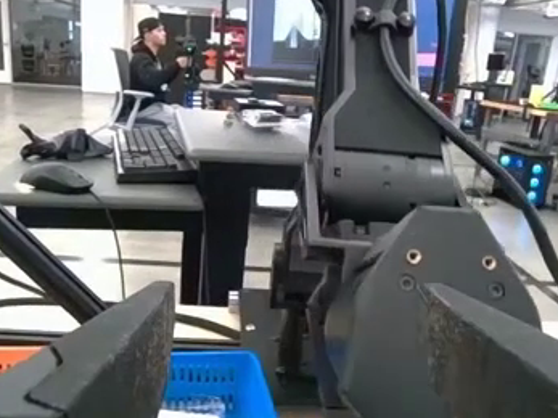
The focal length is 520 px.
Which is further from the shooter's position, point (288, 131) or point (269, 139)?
point (288, 131)

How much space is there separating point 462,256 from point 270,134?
886 mm

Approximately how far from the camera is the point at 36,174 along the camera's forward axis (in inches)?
32.17

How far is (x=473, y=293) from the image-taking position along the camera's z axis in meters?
0.157

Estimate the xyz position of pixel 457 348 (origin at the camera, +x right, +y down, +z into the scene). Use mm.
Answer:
(30, 24, 91)

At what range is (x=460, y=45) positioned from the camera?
2.286ft

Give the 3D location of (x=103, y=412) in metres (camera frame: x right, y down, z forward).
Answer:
(-0.023, 0.027, 0.067)

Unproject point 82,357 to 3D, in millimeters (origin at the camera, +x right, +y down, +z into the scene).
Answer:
(-27, 20, 69)

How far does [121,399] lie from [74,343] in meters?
0.011

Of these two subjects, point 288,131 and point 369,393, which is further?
point 288,131

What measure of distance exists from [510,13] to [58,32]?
161.38 inches

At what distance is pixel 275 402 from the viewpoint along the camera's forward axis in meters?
0.456

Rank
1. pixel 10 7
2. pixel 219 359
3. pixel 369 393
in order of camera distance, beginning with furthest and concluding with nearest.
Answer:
pixel 10 7 > pixel 219 359 > pixel 369 393

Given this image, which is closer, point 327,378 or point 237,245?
point 327,378

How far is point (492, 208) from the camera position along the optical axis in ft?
14.391

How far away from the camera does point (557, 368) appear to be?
0.233 ft

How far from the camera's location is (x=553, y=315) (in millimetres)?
2620

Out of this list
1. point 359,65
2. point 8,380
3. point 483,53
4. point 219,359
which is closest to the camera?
point 8,380

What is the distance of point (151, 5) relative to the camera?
15.111 feet

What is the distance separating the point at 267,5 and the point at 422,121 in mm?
985

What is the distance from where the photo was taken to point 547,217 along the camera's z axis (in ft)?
13.742

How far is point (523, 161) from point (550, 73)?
1013 mm

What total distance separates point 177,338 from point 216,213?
362mm
